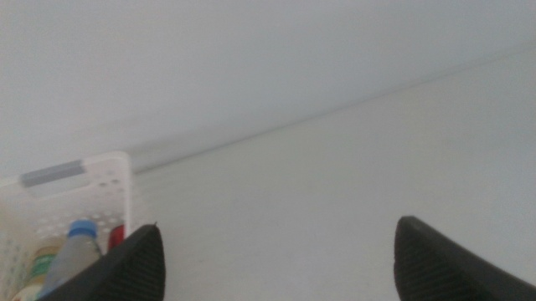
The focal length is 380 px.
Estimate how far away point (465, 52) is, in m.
0.667
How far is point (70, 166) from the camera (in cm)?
45.2
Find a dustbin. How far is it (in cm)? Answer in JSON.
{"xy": [110, 181], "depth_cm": 47.3}
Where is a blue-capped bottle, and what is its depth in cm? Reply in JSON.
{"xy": [77, 245], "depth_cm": 44.2}
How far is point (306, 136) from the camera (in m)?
0.638
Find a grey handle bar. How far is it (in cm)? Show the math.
Position in the image: (51, 174)
Opposite edges: (21, 182), (83, 166)
Apparent span = √((83 − 21)² + (182 − 166)²) = 64 px
Physical span ≈ 7.3 cm
Distance = focal length × physical span ÷ apparent span = 380 × 7.3 ÷ 64 = 43.3 cm
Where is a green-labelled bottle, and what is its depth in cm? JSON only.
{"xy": [41, 269], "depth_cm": 46.4}
